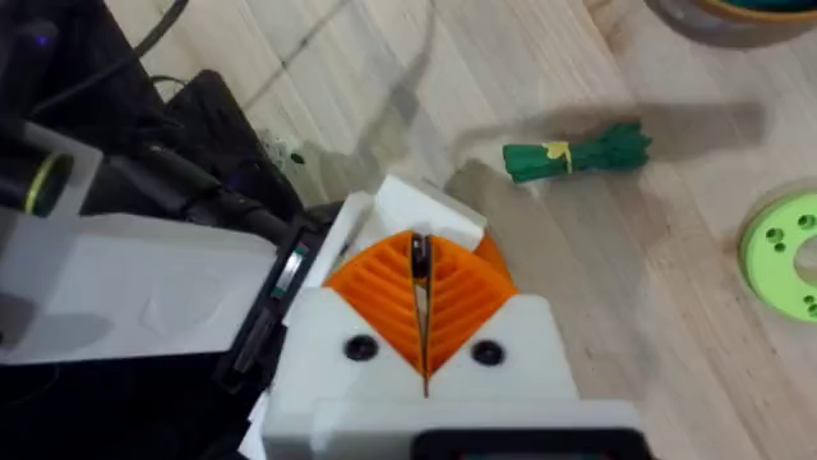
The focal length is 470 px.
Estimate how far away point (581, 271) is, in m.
0.37
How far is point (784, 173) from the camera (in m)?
0.32
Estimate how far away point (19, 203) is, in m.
0.13
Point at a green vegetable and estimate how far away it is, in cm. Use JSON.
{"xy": [576, 156], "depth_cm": 32.9}
